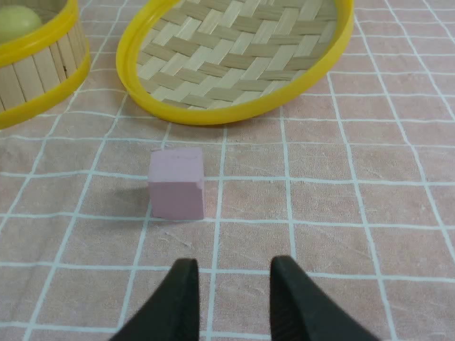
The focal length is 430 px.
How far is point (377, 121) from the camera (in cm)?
37.5
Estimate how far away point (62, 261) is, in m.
0.273
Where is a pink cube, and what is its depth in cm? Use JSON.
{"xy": [176, 175], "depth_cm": 27.5}
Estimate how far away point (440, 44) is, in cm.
47.8
